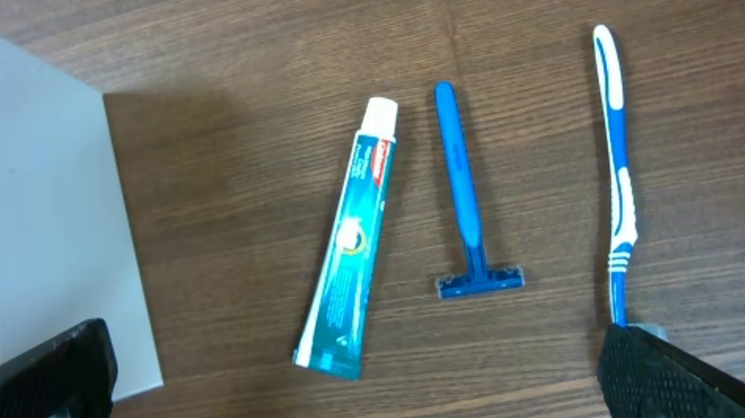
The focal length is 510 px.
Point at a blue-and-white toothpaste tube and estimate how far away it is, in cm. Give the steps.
Pixel: (327, 352)
Endpoints: (325, 373), (367, 107)
Apparent span = √((367 − 325)² + (373 − 107)²) = 269 px
True span ≈ 13.8 cm
Depth = focal length × true span / apparent span = 510 × 13.8 / 269 = 26.2 cm
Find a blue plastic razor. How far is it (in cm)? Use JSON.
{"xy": [484, 280], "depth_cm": 24.7}
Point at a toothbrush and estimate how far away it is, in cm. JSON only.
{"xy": [605, 54], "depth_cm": 26.7}
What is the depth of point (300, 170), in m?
0.291
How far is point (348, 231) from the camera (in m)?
0.259
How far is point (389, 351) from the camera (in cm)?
26.0
